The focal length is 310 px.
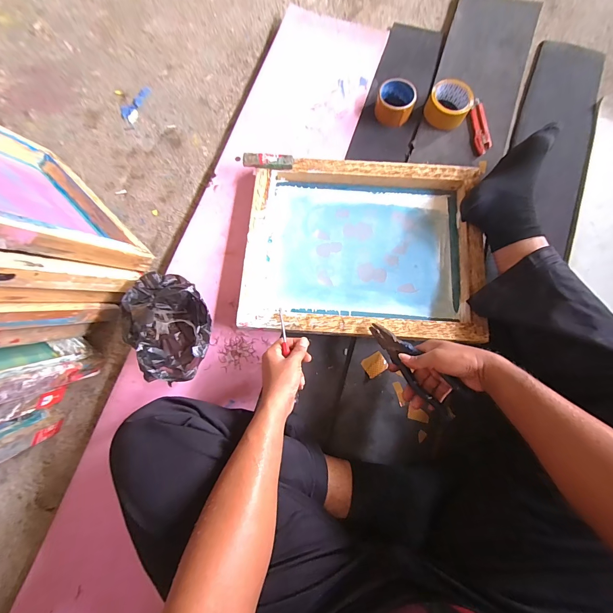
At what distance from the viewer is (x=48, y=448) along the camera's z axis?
22.89 inches

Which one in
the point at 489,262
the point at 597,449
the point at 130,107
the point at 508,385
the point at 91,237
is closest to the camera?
the point at 597,449

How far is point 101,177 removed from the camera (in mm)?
709

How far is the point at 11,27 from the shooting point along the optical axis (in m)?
0.786

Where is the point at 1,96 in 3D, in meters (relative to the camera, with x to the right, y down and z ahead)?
(-0.732, -0.505, 0.747)

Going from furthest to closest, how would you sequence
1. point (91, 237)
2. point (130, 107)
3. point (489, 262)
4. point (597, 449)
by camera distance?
point (130, 107) > point (489, 262) > point (91, 237) > point (597, 449)

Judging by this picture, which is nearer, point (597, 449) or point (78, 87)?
point (597, 449)

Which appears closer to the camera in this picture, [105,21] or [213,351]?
[213,351]

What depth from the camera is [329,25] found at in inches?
30.54

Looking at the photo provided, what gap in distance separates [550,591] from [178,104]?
43.24 inches

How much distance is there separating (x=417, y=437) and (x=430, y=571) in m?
0.198

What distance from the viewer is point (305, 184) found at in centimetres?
68.7

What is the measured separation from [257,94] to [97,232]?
0.479 meters

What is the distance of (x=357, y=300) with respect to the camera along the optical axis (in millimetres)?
633

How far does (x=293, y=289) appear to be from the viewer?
0.635 m

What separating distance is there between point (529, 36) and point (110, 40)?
103.5cm

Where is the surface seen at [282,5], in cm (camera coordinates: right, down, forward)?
(-6.2, -78.4, 80.8)

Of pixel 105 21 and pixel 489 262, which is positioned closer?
pixel 489 262

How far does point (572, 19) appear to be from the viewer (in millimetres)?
784

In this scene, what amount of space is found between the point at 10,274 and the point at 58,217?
0.720 feet

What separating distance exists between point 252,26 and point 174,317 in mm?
775

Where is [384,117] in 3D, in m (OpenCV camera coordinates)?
(0.177, -0.431, 0.708)

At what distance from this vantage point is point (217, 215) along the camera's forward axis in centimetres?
67.1
